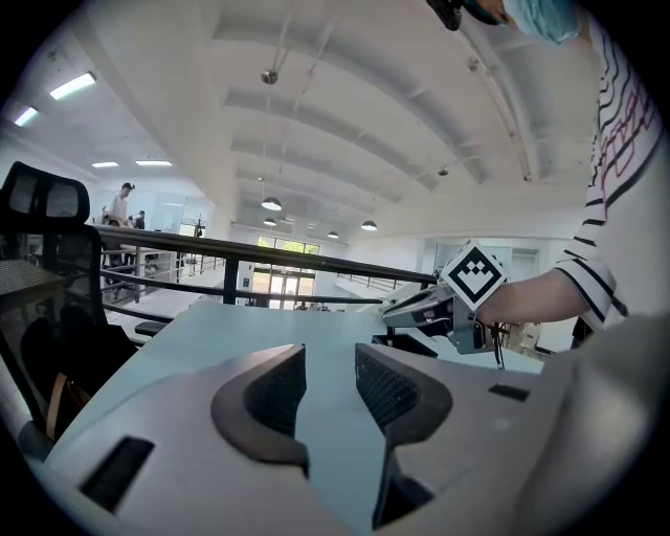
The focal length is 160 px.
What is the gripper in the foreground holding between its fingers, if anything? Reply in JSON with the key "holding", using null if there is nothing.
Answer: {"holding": null}
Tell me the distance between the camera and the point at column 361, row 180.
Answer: 4.76 m
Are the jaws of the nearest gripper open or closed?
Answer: The gripper's jaws are open.
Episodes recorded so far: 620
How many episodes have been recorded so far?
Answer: So far, 620 episodes have been recorded.
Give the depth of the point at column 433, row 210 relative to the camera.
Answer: 4.71 m
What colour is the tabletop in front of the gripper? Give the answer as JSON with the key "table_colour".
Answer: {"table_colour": "light blue"}
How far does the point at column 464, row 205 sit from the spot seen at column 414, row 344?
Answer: 5.83 m
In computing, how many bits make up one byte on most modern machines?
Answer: Eight bits
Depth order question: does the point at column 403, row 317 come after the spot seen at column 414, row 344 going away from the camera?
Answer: no
